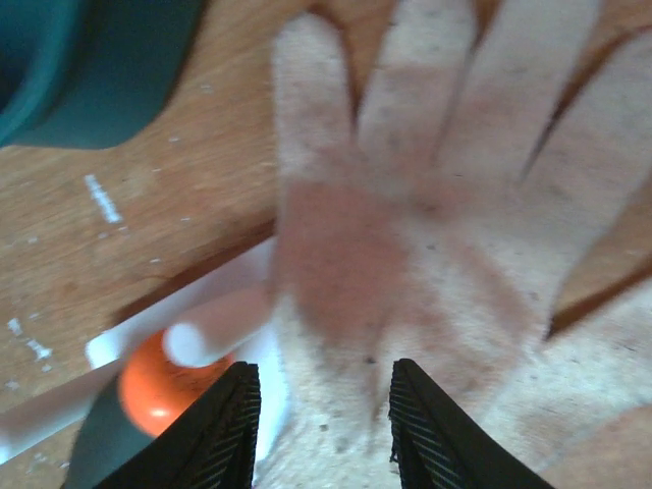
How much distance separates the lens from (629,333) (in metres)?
0.125

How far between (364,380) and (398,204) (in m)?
0.062

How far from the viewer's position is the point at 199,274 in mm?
173

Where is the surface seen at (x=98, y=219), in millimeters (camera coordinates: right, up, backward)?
(-106, 11, -186)

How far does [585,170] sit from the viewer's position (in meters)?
0.128

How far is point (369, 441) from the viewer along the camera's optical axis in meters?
0.134

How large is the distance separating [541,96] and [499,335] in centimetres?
8.0

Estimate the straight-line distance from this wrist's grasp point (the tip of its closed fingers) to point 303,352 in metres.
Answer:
0.031

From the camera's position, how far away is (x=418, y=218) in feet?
0.467

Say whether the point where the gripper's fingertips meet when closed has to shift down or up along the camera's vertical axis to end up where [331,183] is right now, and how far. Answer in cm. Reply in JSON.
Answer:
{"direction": "up", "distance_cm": 5.4}

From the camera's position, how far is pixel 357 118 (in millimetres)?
147

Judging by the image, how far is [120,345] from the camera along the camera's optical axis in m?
0.168

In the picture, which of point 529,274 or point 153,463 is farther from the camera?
point 529,274

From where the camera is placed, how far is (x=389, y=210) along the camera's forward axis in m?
0.143

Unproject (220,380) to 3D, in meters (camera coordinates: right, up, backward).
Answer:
(-0.020, -0.028, -0.079)

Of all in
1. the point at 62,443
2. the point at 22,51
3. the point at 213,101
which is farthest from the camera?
the point at 62,443

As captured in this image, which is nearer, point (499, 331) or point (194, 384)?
point (194, 384)

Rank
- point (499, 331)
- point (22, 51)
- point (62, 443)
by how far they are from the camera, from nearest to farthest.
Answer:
point (499, 331) → point (22, 51) → point (62, 443)

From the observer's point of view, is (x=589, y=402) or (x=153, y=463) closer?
(x=153, y=463)

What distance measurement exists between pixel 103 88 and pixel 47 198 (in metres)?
0.096

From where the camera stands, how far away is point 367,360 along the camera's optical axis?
0.421ft

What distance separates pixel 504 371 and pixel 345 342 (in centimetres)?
5.2

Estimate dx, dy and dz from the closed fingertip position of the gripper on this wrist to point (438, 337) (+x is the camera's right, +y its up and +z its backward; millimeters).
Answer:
(38, 1, -38)

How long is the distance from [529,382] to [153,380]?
0.386 ft

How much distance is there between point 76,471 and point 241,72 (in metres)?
0.154

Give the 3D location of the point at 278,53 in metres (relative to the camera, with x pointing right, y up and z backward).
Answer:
(-0.016, 0.067, -0.140)

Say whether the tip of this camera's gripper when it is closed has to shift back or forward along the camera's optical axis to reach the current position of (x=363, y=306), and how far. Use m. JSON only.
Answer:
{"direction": "forward", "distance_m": 0.037}
